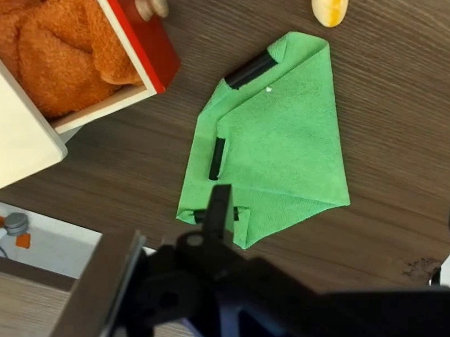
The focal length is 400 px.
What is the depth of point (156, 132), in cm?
43.0
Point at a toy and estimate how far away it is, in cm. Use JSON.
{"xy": [39, 19], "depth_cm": 30.4}
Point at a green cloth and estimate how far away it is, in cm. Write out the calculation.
Location: (274, 117)
Opposite edges: (191, 150), (338, 131)
Apparent size = sqrt((338 - 191)^2 + (150 - 131)^2) = 148 px
True size ≈ 15.8 cm
Depth = focal length * true size / apparent size = 400 * 15.8 / 148 = 42.7 cm
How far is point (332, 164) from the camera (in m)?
0.429
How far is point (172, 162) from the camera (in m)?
0.447
